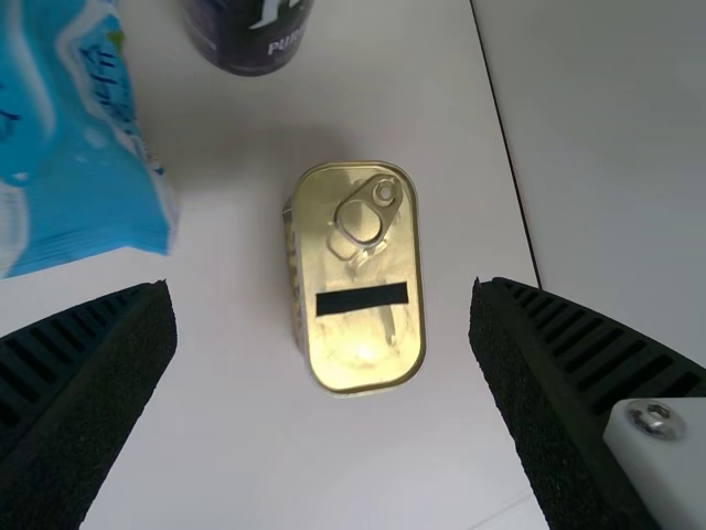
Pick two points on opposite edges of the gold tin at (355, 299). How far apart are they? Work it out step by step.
True size ≈ 8.7 cm
Edge pixels: (346, 162), (362, 392)
Size in the image = √((362 − 346)² + (392 − 162)²) = 231 px
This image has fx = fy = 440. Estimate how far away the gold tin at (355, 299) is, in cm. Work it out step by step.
Depth = focal length × true size / size in the image = 440 × 8.7 / 231 = 16.6 cm
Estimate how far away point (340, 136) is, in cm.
22.4
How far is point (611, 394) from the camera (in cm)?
7.1
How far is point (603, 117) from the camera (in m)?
0.197
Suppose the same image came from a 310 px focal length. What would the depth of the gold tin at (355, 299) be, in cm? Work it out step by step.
Depth = focal length × true size / size in the image = 310 × 8.7 / 231 = 11.7 cm
